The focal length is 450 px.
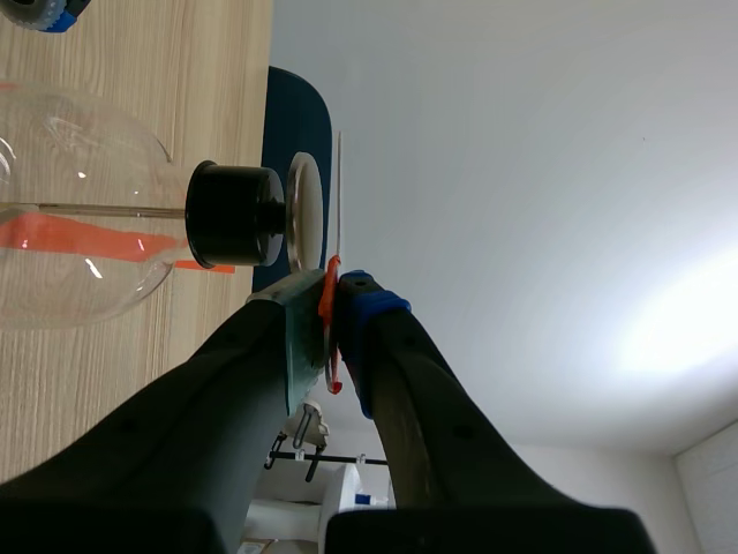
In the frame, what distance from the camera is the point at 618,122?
1071 millimetres

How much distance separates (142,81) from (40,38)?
0.088 metres

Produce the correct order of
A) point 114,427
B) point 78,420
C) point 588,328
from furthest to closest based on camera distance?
point 588,328 → point 78,420 → point 114,427

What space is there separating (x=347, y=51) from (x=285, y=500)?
2125 mm

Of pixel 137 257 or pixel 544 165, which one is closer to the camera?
pixel 137 257

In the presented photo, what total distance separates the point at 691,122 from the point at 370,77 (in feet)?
2.523

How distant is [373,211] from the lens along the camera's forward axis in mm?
1316

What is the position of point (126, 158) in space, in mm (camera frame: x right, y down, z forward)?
(-83, -39, 149)

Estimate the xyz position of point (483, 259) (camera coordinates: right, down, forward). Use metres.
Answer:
(0.338, -0.047, 1.413)

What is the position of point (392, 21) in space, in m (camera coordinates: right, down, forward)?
(0.037, -0.543, 0.959)

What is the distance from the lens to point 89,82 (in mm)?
259

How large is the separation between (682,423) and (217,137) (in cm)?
250.7

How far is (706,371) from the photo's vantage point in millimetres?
1783

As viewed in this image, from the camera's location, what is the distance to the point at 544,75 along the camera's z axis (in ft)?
3.306

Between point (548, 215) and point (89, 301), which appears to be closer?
point (89, 301)

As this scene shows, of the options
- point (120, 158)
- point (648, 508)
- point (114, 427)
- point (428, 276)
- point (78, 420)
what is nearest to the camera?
point (114, 427)

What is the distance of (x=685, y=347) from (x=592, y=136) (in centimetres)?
105.3

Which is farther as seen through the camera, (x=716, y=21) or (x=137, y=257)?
(x=716, y=21)

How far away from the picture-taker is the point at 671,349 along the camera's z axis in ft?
5.538

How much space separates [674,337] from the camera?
1.638 metres

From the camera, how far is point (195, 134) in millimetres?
393

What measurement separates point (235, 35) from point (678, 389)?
2167mm

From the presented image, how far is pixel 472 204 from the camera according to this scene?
1272 millimetres
